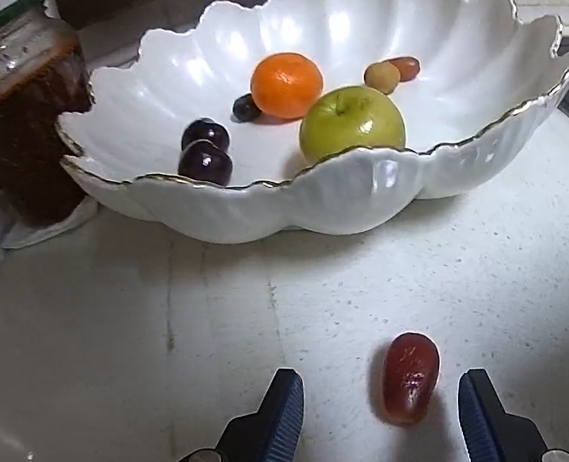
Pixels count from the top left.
Query: For my depth test, please say which of the point at [306, 225] and the point at [391, 254] is the farther object.
Result: the point at [391, 254]
Query: Is the gap between the camera and the point at [428, 384] smaller than 300 millimetres?
Result: yep
Query: What is the distance between the camera and the point at [488, 347]? No need to be exact. Write numbers in words.
Result: one hundred forty millimetres
Query: What distance separates the point at [413, 145] from the camera? No need to be exact. Write numbers in words.
Result: two hundred twenty-five millimetres
Query: Would you say the point at [211, 78] lies more than 180 millimetres from where the camera is?
Result: yep
Query: For this image, determine the depth of the point at [166, 78]. No need to be exact. Write numbers in words.
Result: two hundred ninety-three millimetres
